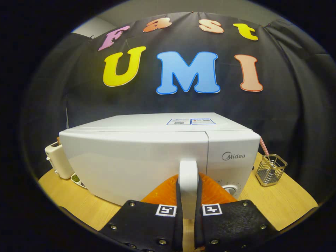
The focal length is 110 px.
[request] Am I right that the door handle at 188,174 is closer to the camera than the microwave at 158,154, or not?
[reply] Yes.
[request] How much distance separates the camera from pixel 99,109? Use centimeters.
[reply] About 68.1 centimeters.
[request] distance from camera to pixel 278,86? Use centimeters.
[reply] About 38.1 centimeters.
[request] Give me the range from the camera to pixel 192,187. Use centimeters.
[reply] About 10.1 centimeters.
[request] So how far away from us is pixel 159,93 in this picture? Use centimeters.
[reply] About 58.4 centimeters.
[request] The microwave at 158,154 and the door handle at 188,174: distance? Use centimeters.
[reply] About 4.4 centimeters.
